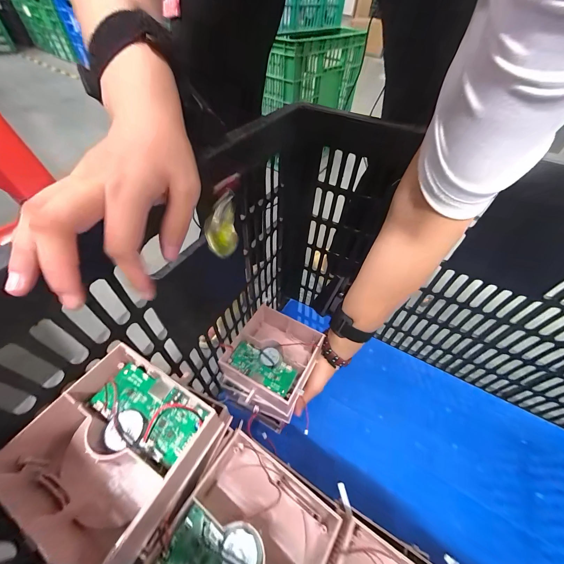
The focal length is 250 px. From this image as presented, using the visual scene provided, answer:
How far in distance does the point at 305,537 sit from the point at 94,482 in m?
0.168

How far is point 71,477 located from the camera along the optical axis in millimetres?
181

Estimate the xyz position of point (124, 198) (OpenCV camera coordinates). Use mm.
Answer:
(-92, -49, 147)

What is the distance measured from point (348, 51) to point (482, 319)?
3.286ft

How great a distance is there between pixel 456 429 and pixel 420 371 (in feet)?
0.348

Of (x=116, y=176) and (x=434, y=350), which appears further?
(x=434, y=350)

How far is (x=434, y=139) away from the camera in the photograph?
0.196m

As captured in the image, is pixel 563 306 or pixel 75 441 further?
pixel 563 306

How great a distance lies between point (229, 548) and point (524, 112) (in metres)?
0.344

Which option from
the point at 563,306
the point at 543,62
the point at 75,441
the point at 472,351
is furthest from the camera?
the point at 472,351

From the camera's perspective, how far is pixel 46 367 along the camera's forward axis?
0.560 ft

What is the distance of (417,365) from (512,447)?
17.7 centimetres

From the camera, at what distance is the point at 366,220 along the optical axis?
386 millimetres

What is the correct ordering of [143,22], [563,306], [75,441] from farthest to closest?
[563,306], [75,441], [143,22]

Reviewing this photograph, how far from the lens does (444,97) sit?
0.613 feet

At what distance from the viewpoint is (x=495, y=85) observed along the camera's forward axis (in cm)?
15.0

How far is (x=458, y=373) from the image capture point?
0.503 m

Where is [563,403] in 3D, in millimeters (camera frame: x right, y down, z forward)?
(468, 202, 417)

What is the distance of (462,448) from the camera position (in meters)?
0.421

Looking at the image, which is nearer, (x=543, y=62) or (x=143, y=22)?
(x=543, y=62)

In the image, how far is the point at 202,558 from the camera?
177mm

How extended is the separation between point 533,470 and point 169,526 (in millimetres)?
536

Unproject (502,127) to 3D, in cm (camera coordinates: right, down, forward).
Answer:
(13.8, -9.7, 15.7)
